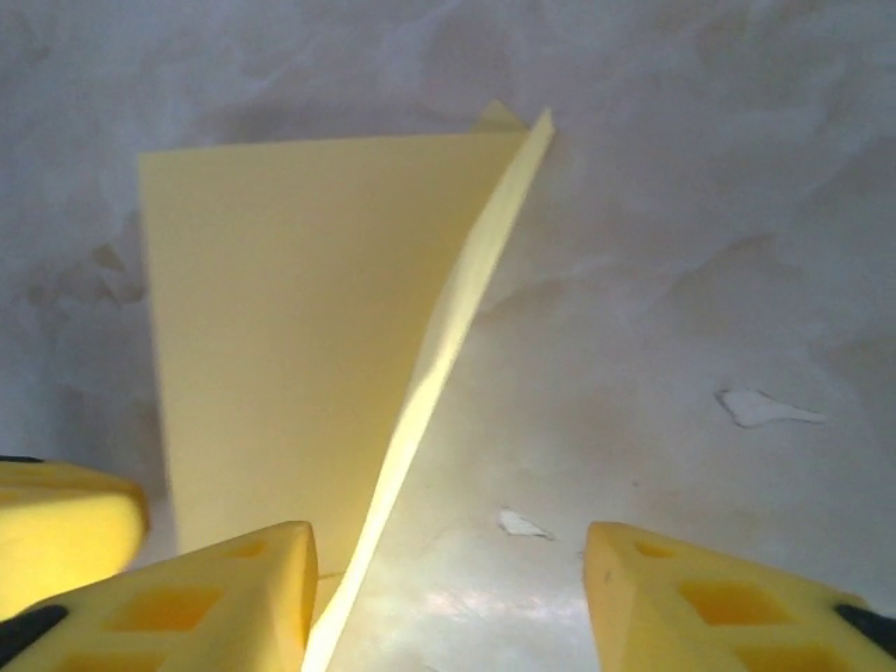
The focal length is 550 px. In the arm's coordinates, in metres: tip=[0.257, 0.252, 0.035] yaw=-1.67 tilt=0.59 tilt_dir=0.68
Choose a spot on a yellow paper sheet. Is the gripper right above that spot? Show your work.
Yellow paper sheet: at (322, 269)
Going straight down, the gripper lands at: (505, 500)
Gap right in the picture ≈ -0.043 m
Gap up in the picture ≈ 0.050 m
Picture right, in the arm's axes = (cos(yaw), sin(yaw)) = (cos(-1.67), sin(-1.67)) = (-0.099, -0.995)
Picture up, in the arm's axes = (-sin(yaw), cos(yaw)) = (0.995, -0.099)
Move = gap right · picture right + gap up · picture up = -0.043 · (-0.099, -0.995) + 0.050 · (0.995, -0.099) = (0.054, 0.038) m
Target = tip + move = (0.257, 0.252) + (0.054, 0.038) = (0.311, 0.290) m
Length of the move = √(0.054² + 0.038²) = 0.066 m
Lined up (within 0.02 m)? 0.066 ≥ 0.02, so no
